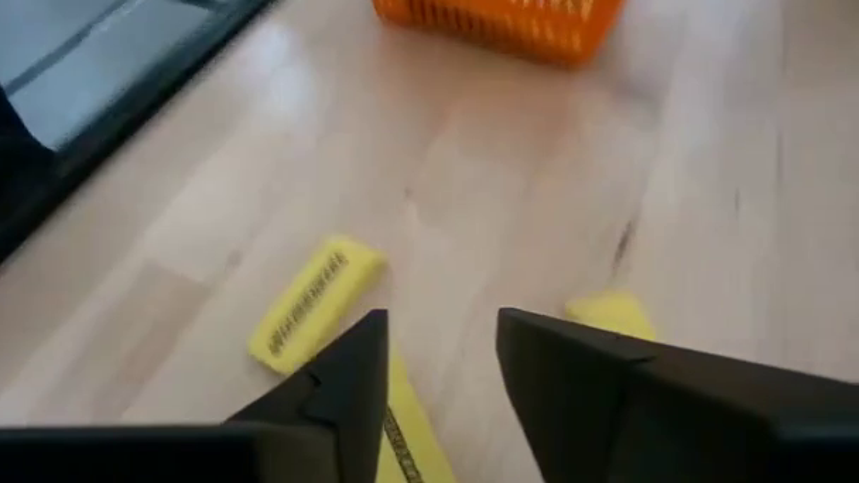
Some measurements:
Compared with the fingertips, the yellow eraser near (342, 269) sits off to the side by 33 mm left.
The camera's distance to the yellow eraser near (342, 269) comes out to 167 mm.
